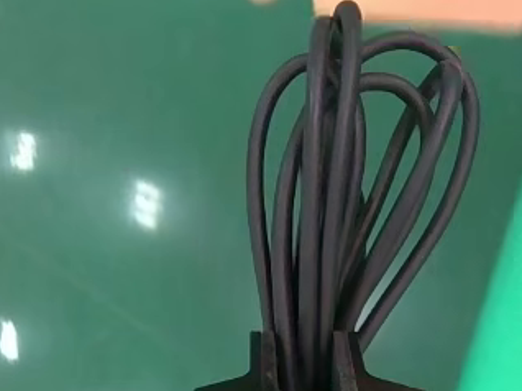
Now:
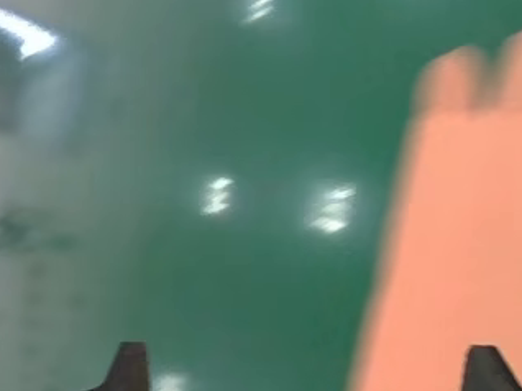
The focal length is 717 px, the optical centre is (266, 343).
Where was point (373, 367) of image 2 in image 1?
out of view
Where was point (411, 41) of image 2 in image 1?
out of view
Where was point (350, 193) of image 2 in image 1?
out of view
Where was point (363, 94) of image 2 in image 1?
out of view
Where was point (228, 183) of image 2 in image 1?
out of view
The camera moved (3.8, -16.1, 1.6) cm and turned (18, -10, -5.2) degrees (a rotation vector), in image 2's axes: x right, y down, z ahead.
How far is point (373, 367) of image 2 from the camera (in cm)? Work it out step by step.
Same point in image 1: out of view, so can't triangulate
Depth by eye ≈ 46.9 cm
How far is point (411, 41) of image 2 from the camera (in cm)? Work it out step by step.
Same point in image 1: out of view, so can't triangulate
Depth by eye ≈ 52.2 cm
